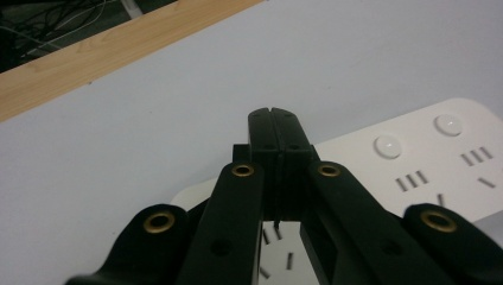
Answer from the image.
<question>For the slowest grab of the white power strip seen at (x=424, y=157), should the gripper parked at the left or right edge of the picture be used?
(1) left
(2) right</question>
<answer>1</answer>
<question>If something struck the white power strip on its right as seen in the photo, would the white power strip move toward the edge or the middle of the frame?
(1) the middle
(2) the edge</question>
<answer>1</answer>
